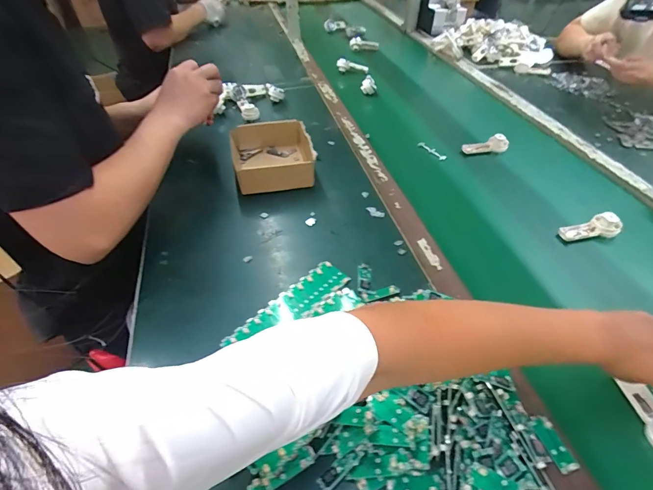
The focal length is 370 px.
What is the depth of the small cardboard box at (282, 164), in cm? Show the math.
Opposite edges: (231, 157), (316, 157)
True size ≈ 16.3 cm
Apparent size = 316 - 231 = 85 px
Distance = focal length * true size / apparent size = 370 * 16.3 / 85 = 71.0 cm
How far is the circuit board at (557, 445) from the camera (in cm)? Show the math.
Opposite edges: (534, 416), (572, 472)
True size ≈ 6.7 cm
Apparent size = sqrt((572 - 534)^2 + (472 - 416)^2) = 68 px
Distance = focal length * true size / apparent size = 370 * 6.7 / 68 = 36.5 cm
